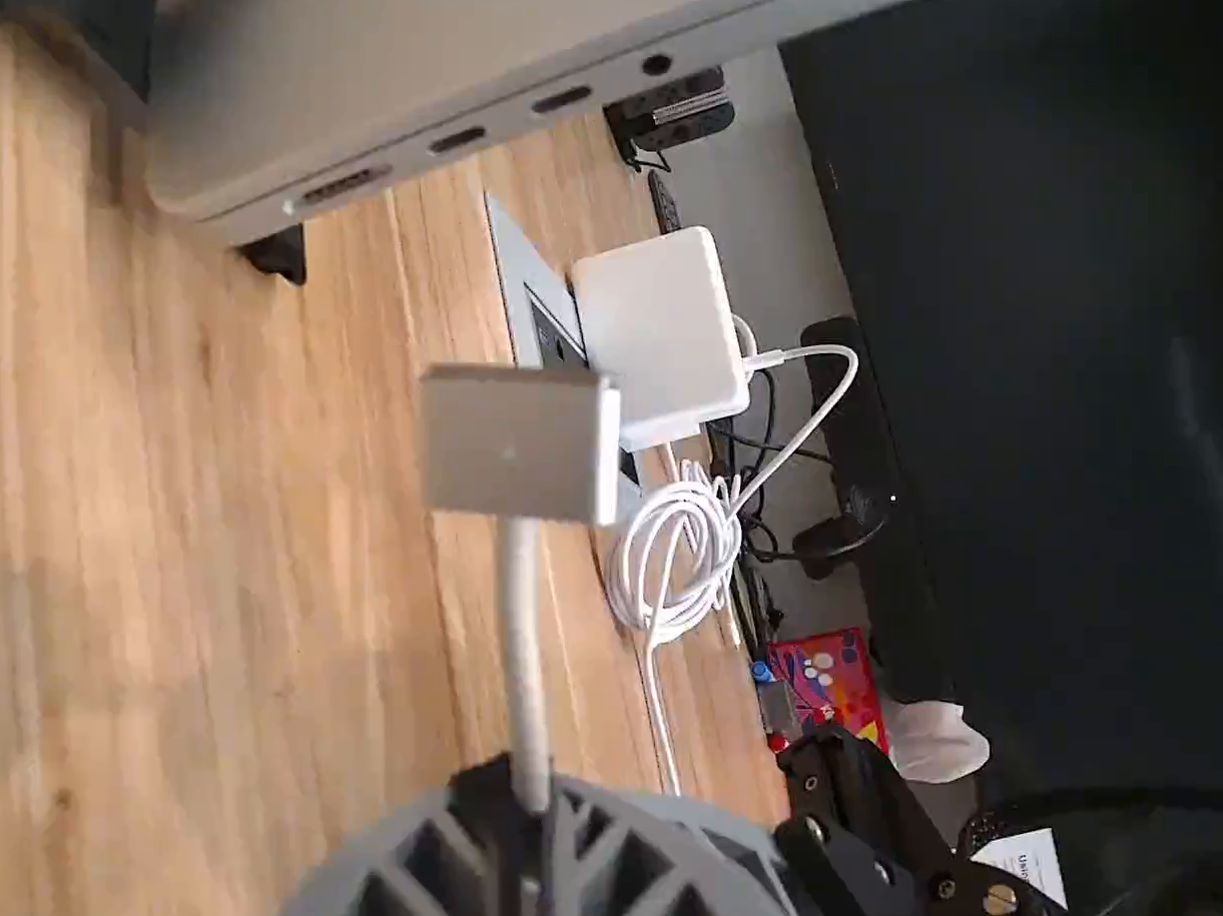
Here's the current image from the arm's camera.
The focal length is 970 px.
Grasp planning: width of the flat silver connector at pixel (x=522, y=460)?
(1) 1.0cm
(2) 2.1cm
2
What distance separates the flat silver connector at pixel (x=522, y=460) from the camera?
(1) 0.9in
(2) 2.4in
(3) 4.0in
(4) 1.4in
3
